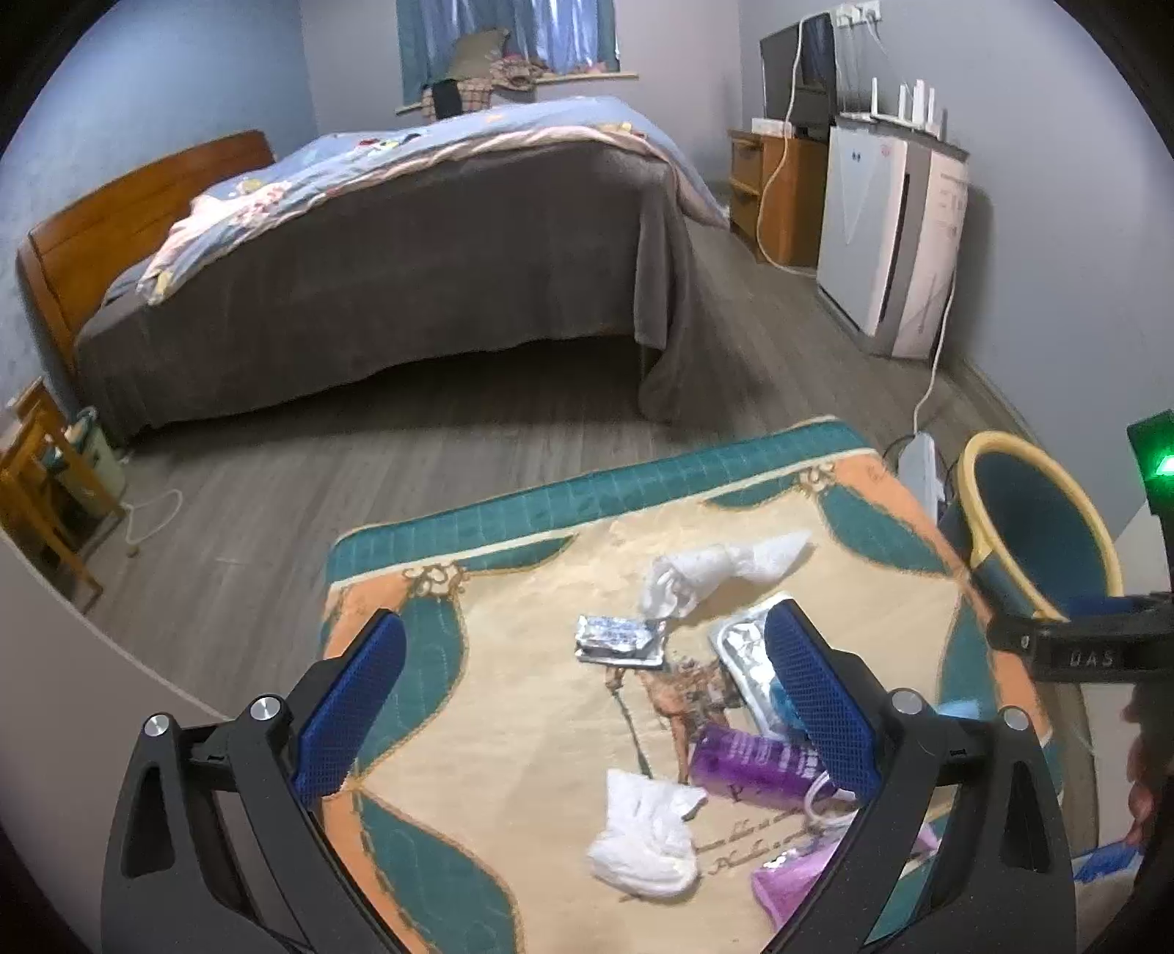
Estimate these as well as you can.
Length of the small foil packet seen at (609, 641) (longest side)? Use mm. 57
Need the farther of the small foil packet seen at (609, 641) and the white tissue wad seen at (646, 856) from the camera. small foil packet
what is distance between the white machine seen at (894, 207) and the white tissue wad seen at (646, 856)
Use mm. 1149
